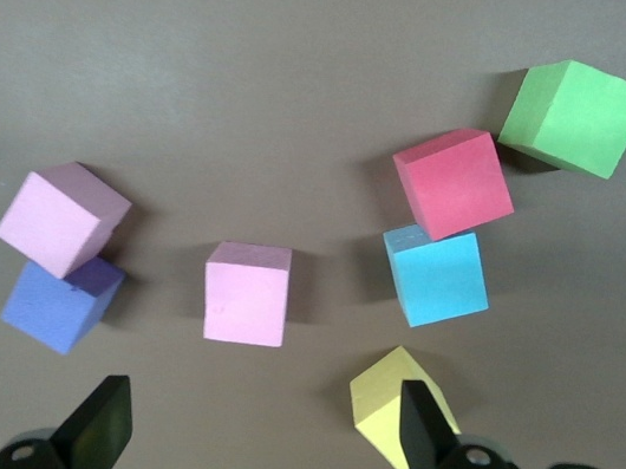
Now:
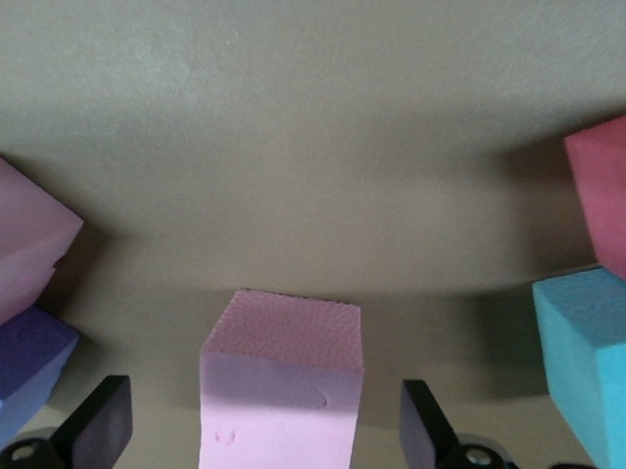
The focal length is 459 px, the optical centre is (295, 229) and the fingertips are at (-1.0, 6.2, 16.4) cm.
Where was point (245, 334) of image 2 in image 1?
[227, 256]
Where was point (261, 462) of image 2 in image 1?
[237, 323]
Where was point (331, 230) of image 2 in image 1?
[274, 206]
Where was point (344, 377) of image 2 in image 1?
[279, 272]
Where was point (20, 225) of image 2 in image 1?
[103, 203]
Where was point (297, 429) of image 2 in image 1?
[255, 302]
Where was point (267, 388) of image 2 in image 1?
[240, 280]
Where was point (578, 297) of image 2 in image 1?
[399, 236]
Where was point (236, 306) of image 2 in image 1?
[222, 247]
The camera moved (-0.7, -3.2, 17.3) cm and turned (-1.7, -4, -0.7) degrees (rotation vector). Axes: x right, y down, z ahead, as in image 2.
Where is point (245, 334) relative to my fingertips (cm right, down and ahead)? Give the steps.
In image 1: (227, 256)
Lens distortion: small
Corrected for the turn = (227, 256) rotated by (1.7, 4, 0.7) degrees = (259, 242)
Disparity in y = 242 - 334 = -92 px
Pixels from centre = 242 - 229 = 13 px
Depth = (focal length * move down - pixels from centre * move ahead) / disparity = (459 * (-3.2) - 13 * 17.3) / (-92) = (-1468.8 - 224.9) / (-92) = -1693.7 / (-92) = 18.4 cm
Right of the camera = (x - centre x) * depth / focal length = (245 - 295) * 18.4 / 459 = -2.0 cm
Down from the camera = (y - centre y) * depth / focal length = (334 - 229) * 18.4 / 459 = 4.2 cm
Offset = (right, down, depth) - fingertips = (-2.0, 4.2, 18.4) - (-1.0, 6.2, 16.4) = (-1.0, -2.0, 2.0) cm
If I closed now, would that point be between the fingertips? no
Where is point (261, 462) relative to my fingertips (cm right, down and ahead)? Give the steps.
In image 1: (237, 323)
Lens distortion: small
Corrected for the turn = (237, 323) rotated by (1.7, 4, 0.7) degrees = (269, 308)
Disparity in y = 308 - 462 = -154 px
Pixels from centre = 308 - 229 = 79 px
Depth = (focal length * move down - pixels from centre * move ahead) / disparity = (459 * (-3.2) - 79 * 17.3) / (-154) = (-1468.8 - 1366.7) / (-154) = -2835.5 / (-154) = 18.4 cm
Right of the camera = (x - centre x) * depth / focal length = (261 - 295) * 18.4 / 459 = -1.4 cm
Down from the camera = (y - centre y) * depth / focal length = (462 - 229) * 18.4 / 459 = 9.3 cm
Offset = (right, down, depth) - fingertips = (-1.4, 9.3, 18.4) - (-1.0, 6.2, 16.4) = (-0.4, 3.1, 2.0) cm
If I closed now, would that point be between the fingertips? no
